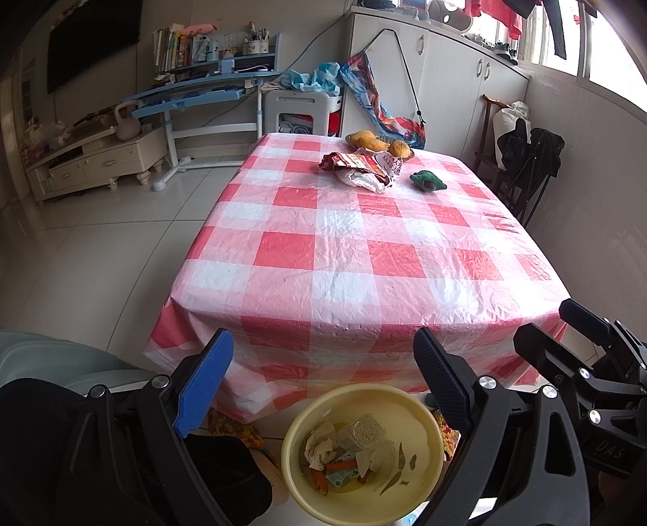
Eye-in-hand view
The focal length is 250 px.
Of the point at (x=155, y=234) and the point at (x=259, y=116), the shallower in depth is the point at (x=155, y=234).
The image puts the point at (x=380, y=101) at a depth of one thousand eighty-nine millimetres.
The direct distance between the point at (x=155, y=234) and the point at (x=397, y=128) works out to one thousand two hundred eighty-nine millimetres.
